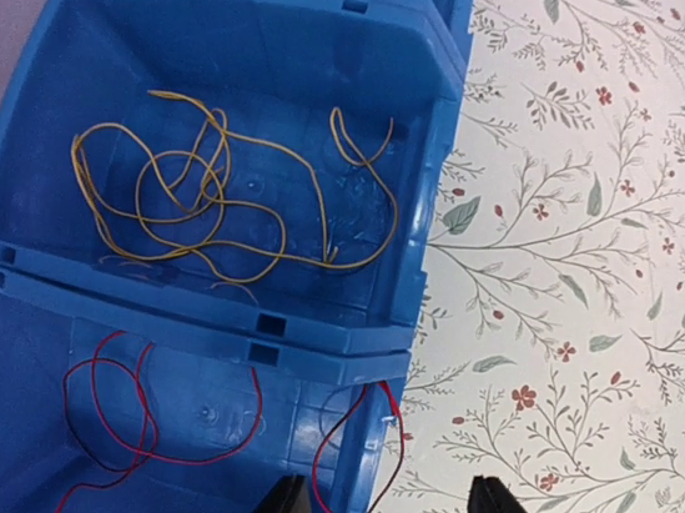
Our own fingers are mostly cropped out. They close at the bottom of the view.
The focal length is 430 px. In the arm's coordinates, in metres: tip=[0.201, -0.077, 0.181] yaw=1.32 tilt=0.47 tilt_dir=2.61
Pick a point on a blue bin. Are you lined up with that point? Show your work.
Blue bin: pixel (273, 55)
Where the gripper would land: (352, 363)
Error right in the picture ≈ -0.047 m
Error up in the picture ≈ 0.176 m
Picture right, in the arm's axes = (cos(yaw), sin(yaw)) = (cos(1.32), sin(1.32)) = (0.248, 0.969)
Picture up, in the arm's axes = (-sin(yaw), cos(yaw)) = (-0.969, 0.248)
Move = error right × picture right + error up × picture up = -0.047 × (0.248, 0.969) + 0.176 × (-0.969, 0.248) = (-0.182, -0.002) m
Goal = tip + move = (0.201, -0.077) + (-0.182, -0.002) = (0.019, -0.079) m
Length of the move = √((-0.182)² + (-0.002)²) = 0.182 m
Lined up (within 0.02 m)? 0.182 ≥ 0.02, so no
